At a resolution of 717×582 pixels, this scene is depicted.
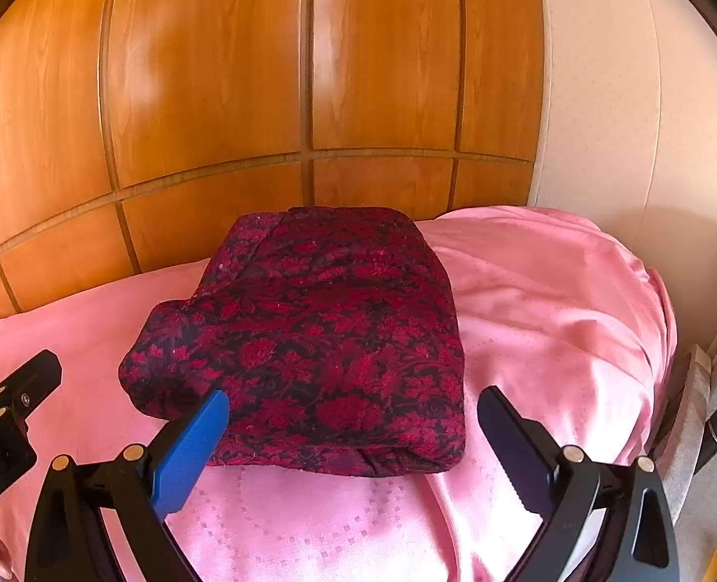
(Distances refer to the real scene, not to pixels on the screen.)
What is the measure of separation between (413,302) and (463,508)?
5.92 inches

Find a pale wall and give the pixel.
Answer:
[648,124]

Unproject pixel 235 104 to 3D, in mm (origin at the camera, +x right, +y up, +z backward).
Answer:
(-223, 347, -453)

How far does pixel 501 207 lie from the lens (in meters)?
0.643

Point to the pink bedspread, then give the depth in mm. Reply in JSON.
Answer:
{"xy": [549, 321], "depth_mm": 335}

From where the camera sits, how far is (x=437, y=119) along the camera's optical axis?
2.118 feet

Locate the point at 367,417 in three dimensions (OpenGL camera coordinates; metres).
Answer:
(0.004, -0.058, -0.132)

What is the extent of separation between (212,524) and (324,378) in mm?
145

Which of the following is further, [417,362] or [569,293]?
[569,293]

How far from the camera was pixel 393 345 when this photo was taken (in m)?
0.153

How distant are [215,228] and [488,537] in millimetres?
645

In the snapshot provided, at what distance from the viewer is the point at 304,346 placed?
0.462 ft

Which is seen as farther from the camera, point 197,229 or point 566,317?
point 197,229

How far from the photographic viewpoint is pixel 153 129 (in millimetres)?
402

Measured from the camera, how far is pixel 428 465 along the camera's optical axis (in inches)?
5.95

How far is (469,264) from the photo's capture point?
1.498ft

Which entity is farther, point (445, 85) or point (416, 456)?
point (445, 85)

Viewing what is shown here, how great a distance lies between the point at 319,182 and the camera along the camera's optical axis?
2.035ft

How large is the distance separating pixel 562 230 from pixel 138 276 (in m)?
0.839
